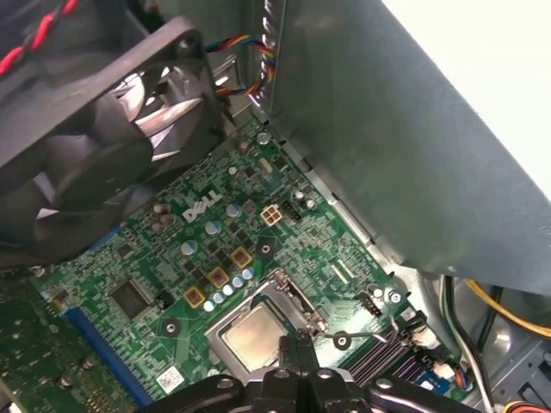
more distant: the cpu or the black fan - the cpu
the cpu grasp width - 3.3 centimetres
